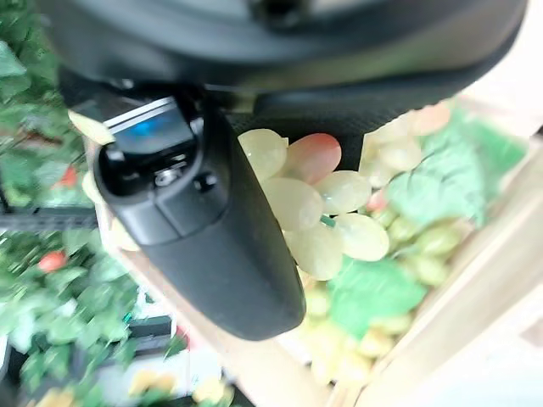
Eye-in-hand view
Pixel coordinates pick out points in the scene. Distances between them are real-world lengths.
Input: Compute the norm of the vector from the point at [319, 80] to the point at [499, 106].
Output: Around 21.0 cm, point to point.
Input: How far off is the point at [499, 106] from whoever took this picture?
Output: It's 18.4 cm away.
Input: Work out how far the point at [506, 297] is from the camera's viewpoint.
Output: Roughly 14.3 cm.
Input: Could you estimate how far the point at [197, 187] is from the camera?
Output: Close to 5.1 cm.
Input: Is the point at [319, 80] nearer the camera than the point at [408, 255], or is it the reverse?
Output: That would be the point at [319, 80].
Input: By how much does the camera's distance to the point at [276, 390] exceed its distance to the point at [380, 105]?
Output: Close to 18.9 cm.
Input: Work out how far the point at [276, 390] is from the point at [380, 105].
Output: 28.1 cm or so.
